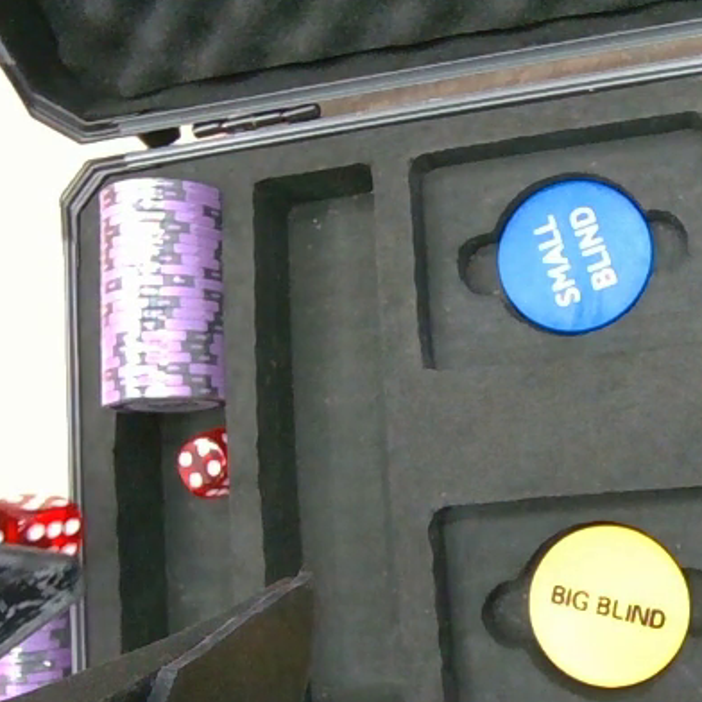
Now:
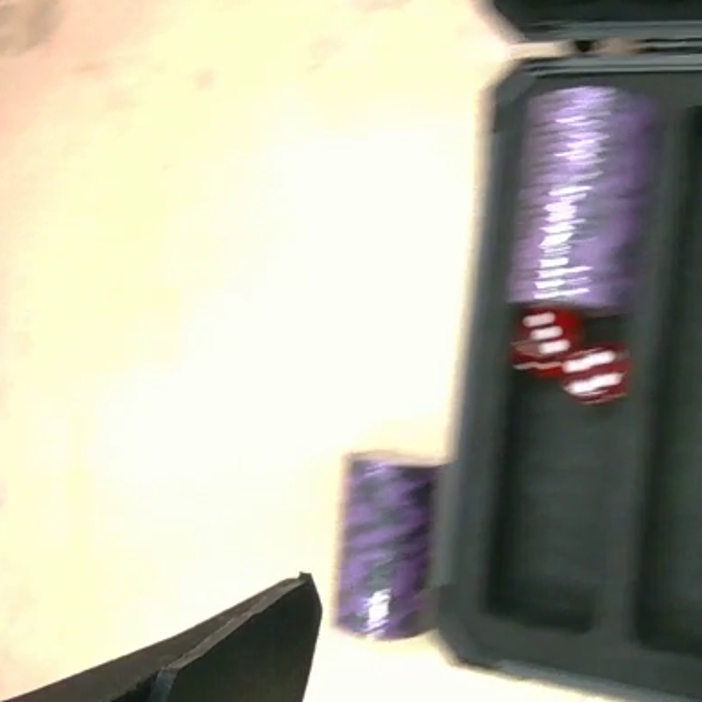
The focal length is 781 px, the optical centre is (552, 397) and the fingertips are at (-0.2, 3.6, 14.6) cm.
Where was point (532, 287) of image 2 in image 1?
[115, 388]
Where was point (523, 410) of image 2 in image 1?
[130, 525]
